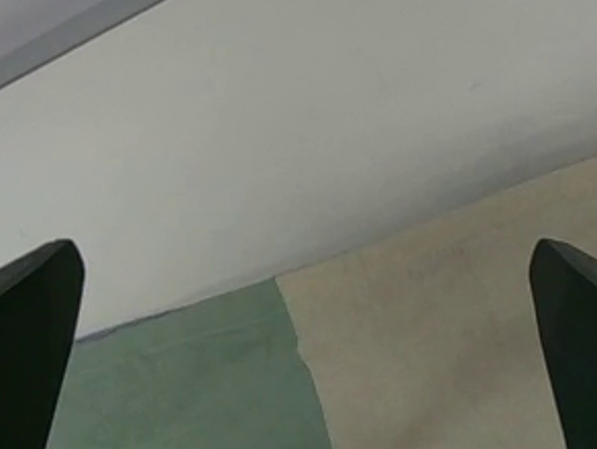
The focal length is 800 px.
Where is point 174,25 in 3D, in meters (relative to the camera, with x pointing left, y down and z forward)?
(0.084, -0.135, 0.535)

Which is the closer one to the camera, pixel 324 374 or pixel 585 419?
pixel 585 419

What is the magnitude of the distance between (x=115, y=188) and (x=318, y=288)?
0.173m

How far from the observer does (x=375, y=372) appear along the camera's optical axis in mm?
443

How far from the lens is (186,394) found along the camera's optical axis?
0.498 m

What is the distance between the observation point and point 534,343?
1.329 feet

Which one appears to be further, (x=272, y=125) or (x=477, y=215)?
(x=272, y=125)

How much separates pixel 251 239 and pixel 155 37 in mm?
161

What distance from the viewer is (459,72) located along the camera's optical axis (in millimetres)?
438

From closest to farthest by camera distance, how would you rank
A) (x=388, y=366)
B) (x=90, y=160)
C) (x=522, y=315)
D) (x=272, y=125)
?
(x=522, y=315) → (x=388, y=366) → (x=272, y=125) → (x=90, y=160)

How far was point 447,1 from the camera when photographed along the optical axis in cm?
44.4

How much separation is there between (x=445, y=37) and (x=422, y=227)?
0.356 ft

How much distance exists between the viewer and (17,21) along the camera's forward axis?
576 mm

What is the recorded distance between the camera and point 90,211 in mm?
555

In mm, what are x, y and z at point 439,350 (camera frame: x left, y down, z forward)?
(-75, 66, 428)

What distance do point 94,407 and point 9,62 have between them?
0.274 metres

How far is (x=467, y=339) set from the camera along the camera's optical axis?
42.1cm

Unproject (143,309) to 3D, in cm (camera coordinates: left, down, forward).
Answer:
(10.1, 5.5, 52.7)

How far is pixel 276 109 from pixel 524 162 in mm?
158

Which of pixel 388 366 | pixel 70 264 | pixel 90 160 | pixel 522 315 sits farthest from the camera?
pixel 90 160

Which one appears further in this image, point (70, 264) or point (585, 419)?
point (70, 264)

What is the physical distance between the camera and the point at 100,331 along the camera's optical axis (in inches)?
21.30

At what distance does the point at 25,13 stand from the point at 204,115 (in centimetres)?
16.6
